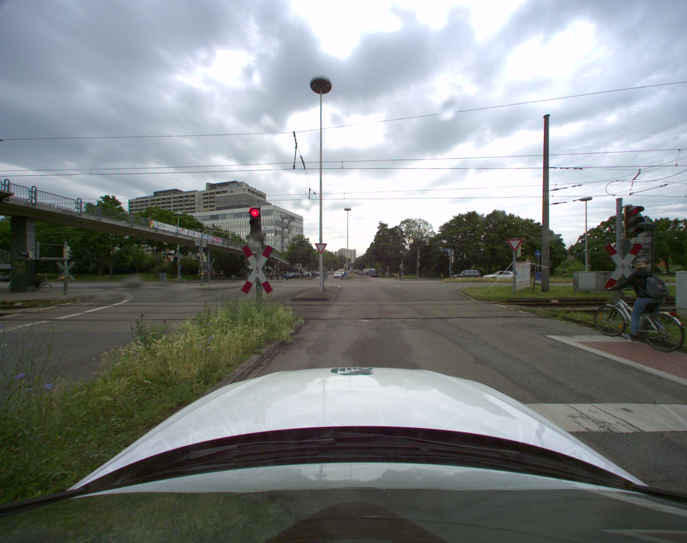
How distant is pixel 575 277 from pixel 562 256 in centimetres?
4132

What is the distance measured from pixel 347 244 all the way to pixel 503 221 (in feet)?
104

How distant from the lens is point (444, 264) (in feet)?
203

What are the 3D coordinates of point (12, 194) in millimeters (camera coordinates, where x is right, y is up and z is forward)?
(-19322, 4297, 14806)

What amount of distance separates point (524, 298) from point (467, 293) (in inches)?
112

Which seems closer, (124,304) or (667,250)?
(124,304)

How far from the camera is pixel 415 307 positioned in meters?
10.7

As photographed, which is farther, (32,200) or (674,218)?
(674,218)

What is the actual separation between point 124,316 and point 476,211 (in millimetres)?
58267

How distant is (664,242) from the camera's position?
47120 mm

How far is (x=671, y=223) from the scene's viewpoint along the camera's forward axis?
53484mm

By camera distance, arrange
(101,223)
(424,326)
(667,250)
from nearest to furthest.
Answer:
(424,326) → (101,223) → (667,250)

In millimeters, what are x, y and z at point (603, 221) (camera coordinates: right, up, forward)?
(53488, 10057, 53910)

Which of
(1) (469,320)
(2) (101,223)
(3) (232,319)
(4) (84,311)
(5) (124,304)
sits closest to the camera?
(3) (232,319)

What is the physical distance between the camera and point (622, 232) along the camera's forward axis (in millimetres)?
18141

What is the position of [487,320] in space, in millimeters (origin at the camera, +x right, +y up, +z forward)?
(4188, -1507, 7731)

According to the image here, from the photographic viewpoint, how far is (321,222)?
17.5 m

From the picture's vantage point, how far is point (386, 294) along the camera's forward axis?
15693 millimetres

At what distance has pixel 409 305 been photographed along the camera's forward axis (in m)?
11.5

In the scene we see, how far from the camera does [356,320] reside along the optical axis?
791 centimetres

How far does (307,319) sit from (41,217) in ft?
76.7

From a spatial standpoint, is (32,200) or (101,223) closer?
(32,200)

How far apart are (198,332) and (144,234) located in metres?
30.0
